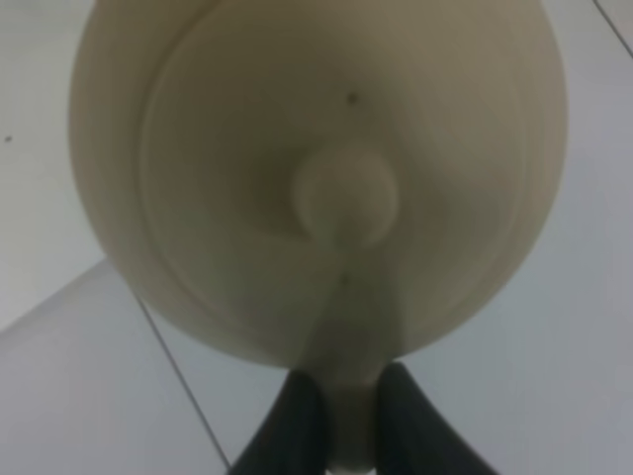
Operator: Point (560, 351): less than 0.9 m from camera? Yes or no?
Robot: Yes
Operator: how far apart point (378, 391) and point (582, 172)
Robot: ~0.366 m
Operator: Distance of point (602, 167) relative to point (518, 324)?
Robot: ~0.122 m
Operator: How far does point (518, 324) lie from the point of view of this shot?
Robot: ~0.430 m
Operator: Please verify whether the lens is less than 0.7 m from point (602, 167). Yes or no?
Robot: Yes
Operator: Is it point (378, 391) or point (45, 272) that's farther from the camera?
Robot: Point (45, 272)
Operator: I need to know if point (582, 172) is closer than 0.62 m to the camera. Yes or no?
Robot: Yes
